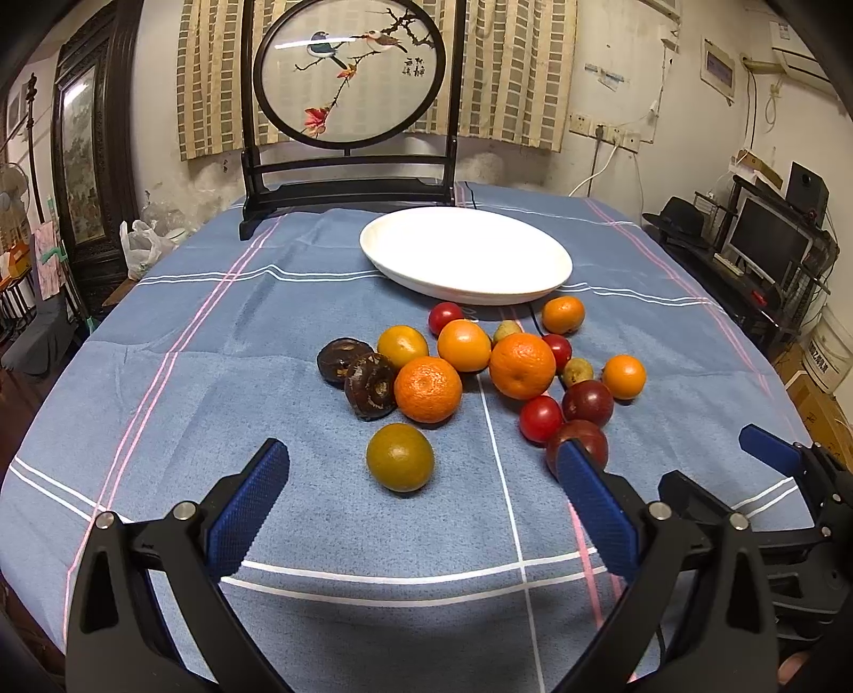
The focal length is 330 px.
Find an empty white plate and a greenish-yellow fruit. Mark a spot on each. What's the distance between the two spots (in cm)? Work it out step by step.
Empty white plate: pixel (464, 255), depth: about 40.3 cm
Greenish-yellow fruit: pixel (399, 456), depth: about 16.5 cm
Difference in the image plane: about 18.8 cm
Depth difference = 40.3 - 16.5 = 23.8 cm
Straight-line distance = sqrt(difference in the image plane^2 + depth difference^2) = sqrt(18.8^2 + 23.8^2) = 30.3 cm
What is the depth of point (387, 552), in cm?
15.1
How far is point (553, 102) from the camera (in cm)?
79.2
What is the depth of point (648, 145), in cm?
93.1
